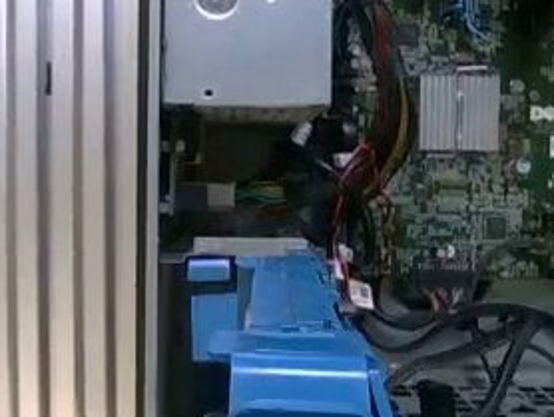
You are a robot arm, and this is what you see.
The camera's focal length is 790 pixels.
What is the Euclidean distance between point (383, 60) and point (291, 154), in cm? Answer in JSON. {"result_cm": 8}
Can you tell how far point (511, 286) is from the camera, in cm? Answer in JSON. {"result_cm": 46}
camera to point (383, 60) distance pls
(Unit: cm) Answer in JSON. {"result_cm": 37}
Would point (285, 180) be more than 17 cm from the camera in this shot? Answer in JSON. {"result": true}
